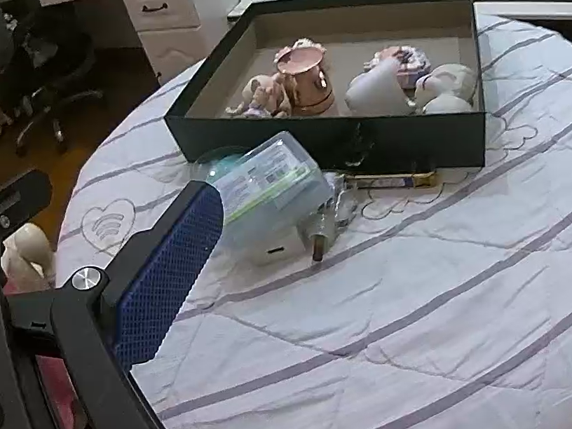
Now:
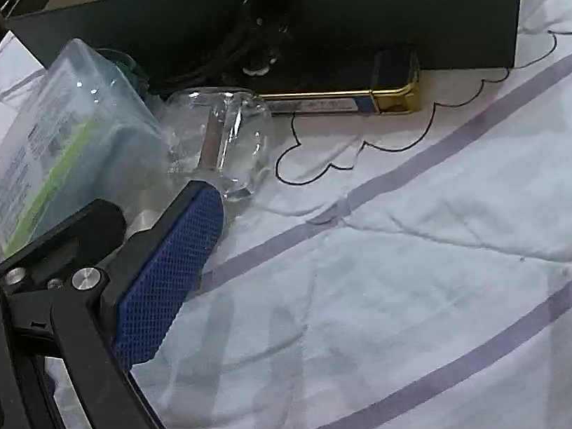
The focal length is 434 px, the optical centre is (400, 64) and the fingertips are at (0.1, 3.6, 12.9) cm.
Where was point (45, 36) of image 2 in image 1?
[190, 134]
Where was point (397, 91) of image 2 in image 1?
[425, 175]
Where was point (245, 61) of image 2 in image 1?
[347, 158]
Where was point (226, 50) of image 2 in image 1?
[339, 153]
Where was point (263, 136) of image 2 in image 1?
[354, 197]
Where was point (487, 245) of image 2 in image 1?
[468, 241]
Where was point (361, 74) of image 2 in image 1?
[407, 167]
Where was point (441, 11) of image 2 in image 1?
[447, 137]
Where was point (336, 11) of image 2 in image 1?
[397, 136]
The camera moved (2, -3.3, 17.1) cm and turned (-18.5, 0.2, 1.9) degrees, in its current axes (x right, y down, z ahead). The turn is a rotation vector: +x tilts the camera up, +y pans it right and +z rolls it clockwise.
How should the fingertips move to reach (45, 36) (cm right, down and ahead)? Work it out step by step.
Match in image 1: (190, 134)
Lens distortion: too large to triangulate
Depth by eye ≈ 17.9 cm
Right of the camera ≈ -19.5 cm
Down from the camera ≈ -1.5 cm
Offset = (right, down, depth) - fingertips = (-19.5, -1.5, 17.9) - (0.1, 3.6, 12.9) = (-19.6, -5.1, 5.0) cm
If I closed now, would that point be between the fingertips? no
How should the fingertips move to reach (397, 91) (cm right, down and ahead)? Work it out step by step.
Match in image 1: (425, 175)
Lens distortion: small
With the camera's turn undone = (425, 175) rotated by (18.5, -0.2, -1.9) degrees = (424, 32)
Disparity in y = 32 - 91 = -59 px
Pixels from centre = 32 - 64 = -32 px
Depth = (focal length * move down - pixels from centre * move ahead) / disparity = (434 * (-3.3) - (-32) * 17.1) / (-59) = (-1432.2 - (-547.2)) / (-59) = -885 / (-59) = 15.0 cm
Right of the camera = (x - centre x) * depth / focal length = (397 - 400) * 15.0 / 434 = -0.1 cm
Down from the camera = (y - centre y) * depth / focal length = (91 - 64) * 15.0 / 434 = 0.9 cm
Offset = (right, down, depth) - fingertips = (-0.1, 0.9, 15.0) - (0.1, 3.6, 12.9) = (-0.2, -2.7, 2.1) cm
If I closed now, would that point be between the fingertips? no
